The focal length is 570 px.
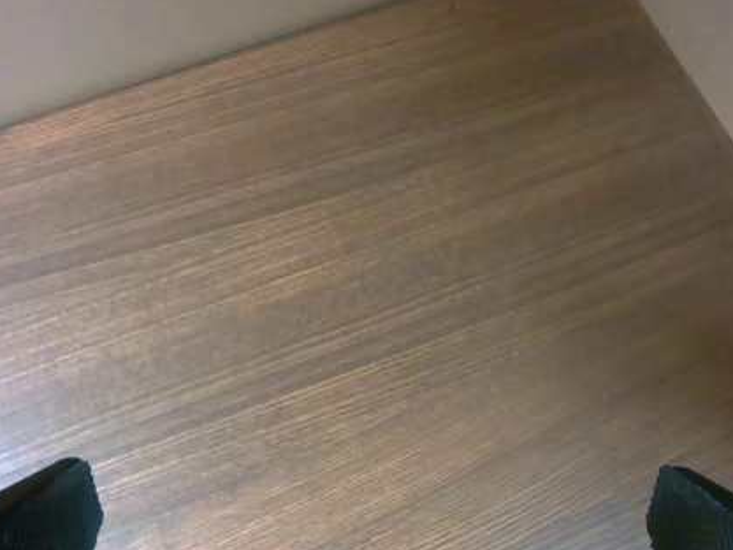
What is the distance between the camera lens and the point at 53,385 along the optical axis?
1.146ft

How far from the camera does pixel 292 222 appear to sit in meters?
0.394

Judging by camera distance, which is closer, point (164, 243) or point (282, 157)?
point (164, 243)

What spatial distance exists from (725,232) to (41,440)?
1.590 feet

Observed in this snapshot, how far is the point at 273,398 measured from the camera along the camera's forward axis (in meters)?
0.357

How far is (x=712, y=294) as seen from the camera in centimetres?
40.1

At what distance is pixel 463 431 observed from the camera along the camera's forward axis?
1.178 feet

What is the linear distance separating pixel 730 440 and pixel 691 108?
0.257 m

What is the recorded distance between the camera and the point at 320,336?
14.60 inches

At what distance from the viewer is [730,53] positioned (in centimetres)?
42.1

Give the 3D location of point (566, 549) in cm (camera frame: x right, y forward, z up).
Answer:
(12.2, 34.1, -16.7)

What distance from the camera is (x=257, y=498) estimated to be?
1.110ft

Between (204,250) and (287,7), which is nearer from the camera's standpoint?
(204,250)

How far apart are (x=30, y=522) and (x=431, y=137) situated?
0.384 meters

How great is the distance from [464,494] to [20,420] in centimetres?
27.3

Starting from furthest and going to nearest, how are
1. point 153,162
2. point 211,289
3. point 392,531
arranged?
point 153,162
point 211,289
point 392,531

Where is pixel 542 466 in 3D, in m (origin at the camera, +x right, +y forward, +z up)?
(0.111, 0.356, -0.121)

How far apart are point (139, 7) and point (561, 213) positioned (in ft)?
1.038

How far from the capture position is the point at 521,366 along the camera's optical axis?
1.230 ft

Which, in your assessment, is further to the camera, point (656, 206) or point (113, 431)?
point (656, 206)

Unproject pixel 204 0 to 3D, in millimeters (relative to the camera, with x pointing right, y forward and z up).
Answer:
(-108, 382, 184)

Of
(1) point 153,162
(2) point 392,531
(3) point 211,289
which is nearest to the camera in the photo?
(2) point 392,531

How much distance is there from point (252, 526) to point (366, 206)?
0.218 metres
